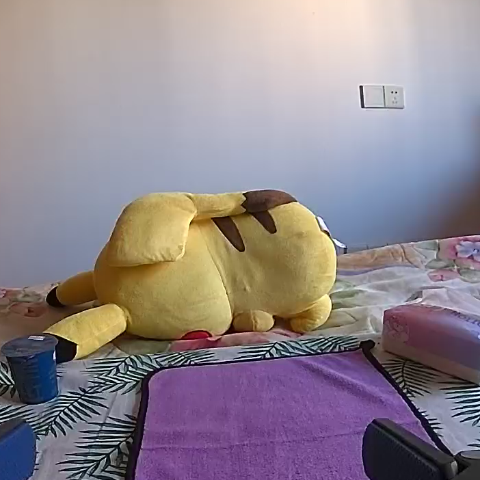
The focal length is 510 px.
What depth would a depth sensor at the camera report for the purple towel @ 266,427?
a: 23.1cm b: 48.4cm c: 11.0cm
b
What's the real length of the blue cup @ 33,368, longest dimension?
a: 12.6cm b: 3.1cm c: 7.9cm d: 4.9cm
c
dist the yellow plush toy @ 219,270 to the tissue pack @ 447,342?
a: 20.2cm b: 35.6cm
b
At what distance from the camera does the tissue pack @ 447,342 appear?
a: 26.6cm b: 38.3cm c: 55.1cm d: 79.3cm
c
